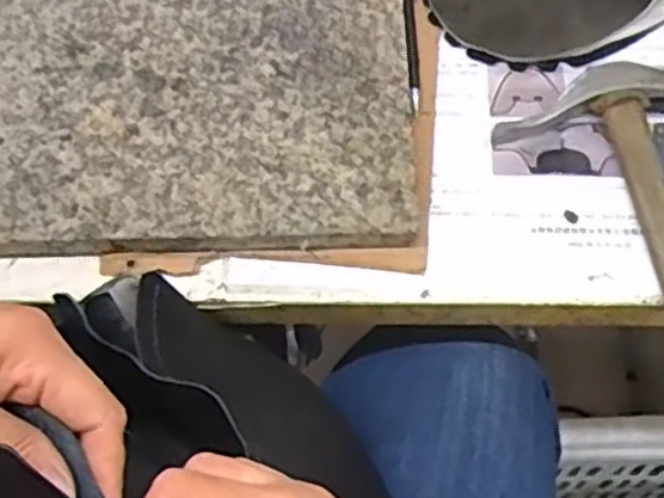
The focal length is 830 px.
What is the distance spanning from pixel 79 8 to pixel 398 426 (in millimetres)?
349

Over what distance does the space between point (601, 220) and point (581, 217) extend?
0.012m

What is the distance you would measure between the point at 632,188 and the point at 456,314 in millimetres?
132

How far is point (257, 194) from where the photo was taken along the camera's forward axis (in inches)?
19.43

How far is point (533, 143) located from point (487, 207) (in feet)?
0.174

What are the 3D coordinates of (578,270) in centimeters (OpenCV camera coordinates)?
(14.6, 1.2, 50.0)

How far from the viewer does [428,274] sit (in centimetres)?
49.9

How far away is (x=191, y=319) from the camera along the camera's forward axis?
48.8cm

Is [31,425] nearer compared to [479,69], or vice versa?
[31,425]

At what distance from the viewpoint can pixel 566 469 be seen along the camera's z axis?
2.851 feet

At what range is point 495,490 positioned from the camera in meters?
0.510

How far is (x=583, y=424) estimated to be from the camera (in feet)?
2.629

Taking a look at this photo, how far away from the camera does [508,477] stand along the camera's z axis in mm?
515

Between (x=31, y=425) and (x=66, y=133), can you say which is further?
(x=66, y=133)

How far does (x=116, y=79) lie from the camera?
531 mm

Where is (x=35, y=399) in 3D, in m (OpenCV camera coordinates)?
(-0.114, 0.057, 0.317)

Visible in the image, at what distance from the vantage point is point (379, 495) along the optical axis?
0.512 m

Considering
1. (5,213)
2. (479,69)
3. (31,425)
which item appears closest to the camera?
(31,425)

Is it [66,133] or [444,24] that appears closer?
[66,133]

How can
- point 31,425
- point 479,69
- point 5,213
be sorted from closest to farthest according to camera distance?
1. point 31,425
2. point 5,213
3. point 479,69

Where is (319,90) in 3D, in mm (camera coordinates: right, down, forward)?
(-8, -101, 524)

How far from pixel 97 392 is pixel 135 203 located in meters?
0.188

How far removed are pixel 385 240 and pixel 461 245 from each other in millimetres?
50
